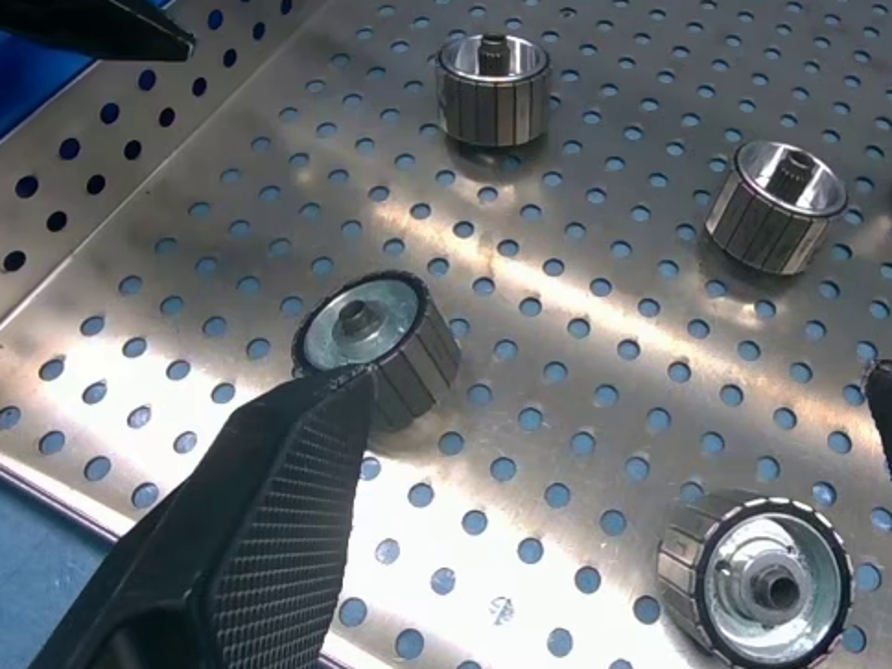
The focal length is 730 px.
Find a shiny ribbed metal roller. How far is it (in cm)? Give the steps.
Location: (492, 74)
Opposite edges: (493, 34), (493, 146)
Span in pixels = 146 - 34 = 112 px
Physical span ≈ 3.8 cm
Distance from the camera = focal length * physical span / span in pixels = 730 * 3.8 / 112 = 24.8 cm
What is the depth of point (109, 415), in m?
0.20
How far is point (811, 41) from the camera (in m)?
0.30
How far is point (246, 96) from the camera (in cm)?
26.1
